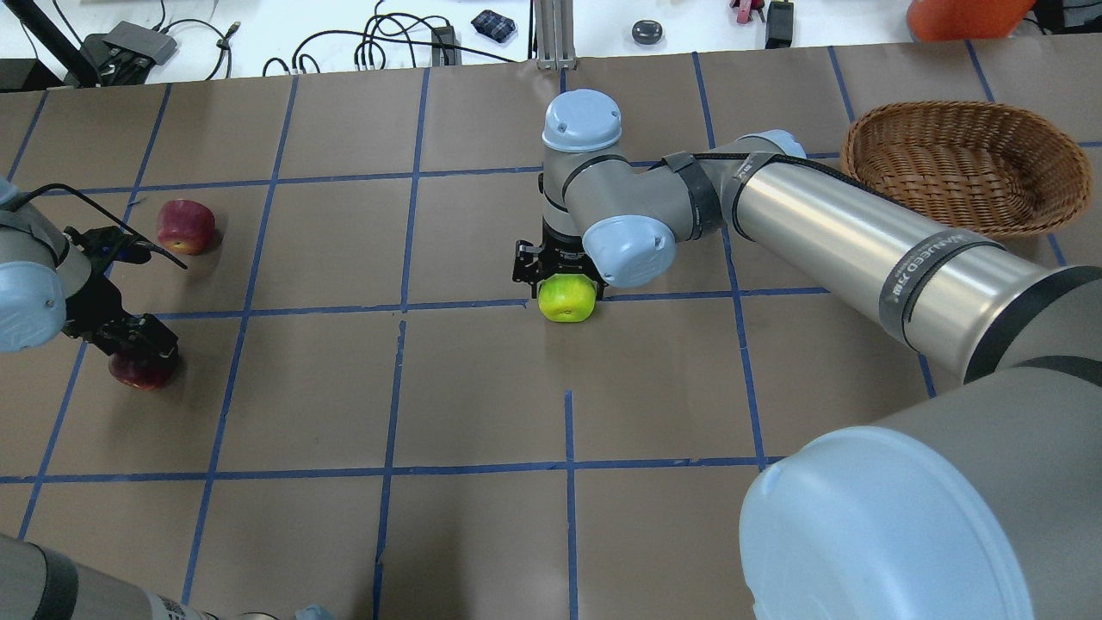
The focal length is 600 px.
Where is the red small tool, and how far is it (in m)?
(743, 9), 1.205 m
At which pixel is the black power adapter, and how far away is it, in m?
(780, 15), 1.176 m
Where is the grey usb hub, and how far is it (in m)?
(126, 55), 1.229 m
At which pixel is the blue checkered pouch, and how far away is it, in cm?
(499, 27), 120.8 cm
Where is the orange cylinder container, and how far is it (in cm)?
(927, 21), 110.8 cm
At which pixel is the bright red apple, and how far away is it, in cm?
(185, 226), 90.3 cm
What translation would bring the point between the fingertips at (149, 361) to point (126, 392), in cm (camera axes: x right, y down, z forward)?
-4.6, 4.6, 1.9
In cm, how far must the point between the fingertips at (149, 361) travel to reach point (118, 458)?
13.6
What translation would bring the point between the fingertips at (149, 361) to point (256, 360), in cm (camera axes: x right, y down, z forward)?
13.8, 0.1, 2.6
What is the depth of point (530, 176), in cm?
98.2
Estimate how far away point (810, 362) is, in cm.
82.6
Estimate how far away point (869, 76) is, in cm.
103.0
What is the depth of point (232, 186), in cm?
100.3
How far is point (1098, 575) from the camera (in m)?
0.189
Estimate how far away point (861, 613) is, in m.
0.198
